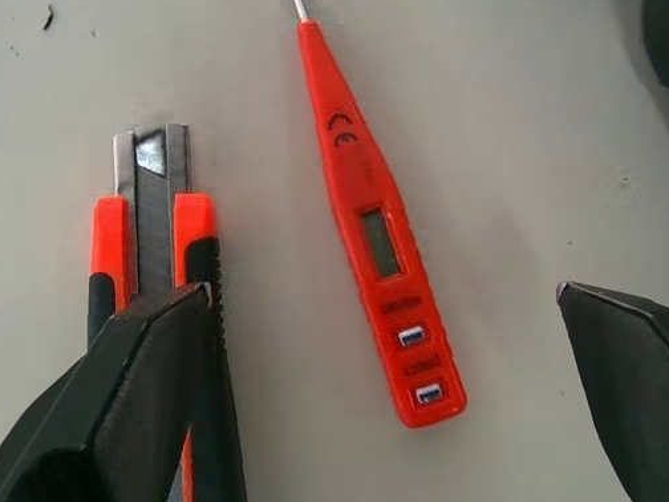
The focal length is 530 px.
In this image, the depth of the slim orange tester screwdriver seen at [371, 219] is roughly 0.132 metres.
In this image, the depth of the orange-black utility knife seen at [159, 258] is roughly 0.131 metres.
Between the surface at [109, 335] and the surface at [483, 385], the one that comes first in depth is the surface at [109, 335].
